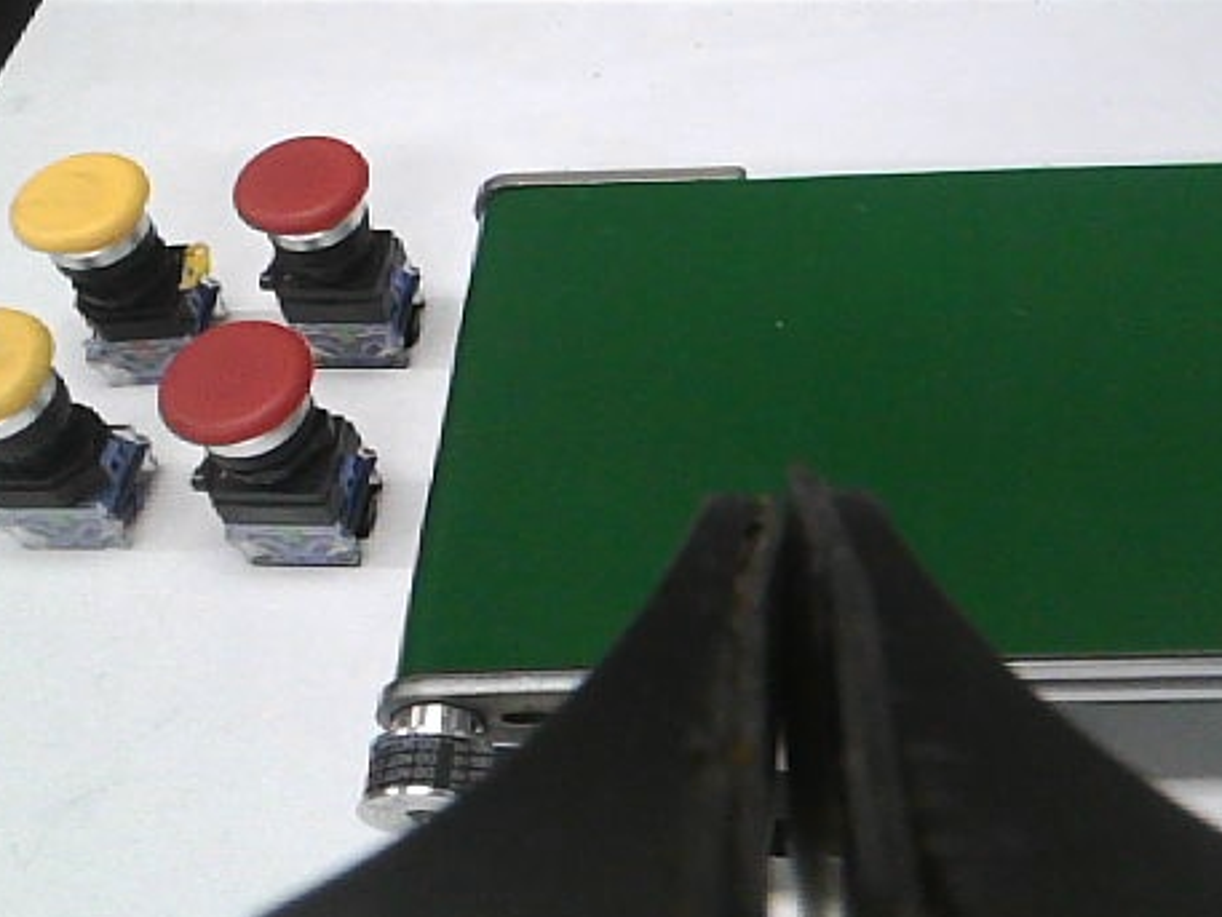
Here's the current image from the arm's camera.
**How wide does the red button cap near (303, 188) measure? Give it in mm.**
around 37 mm

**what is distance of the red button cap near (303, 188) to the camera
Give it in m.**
around 0.378 m

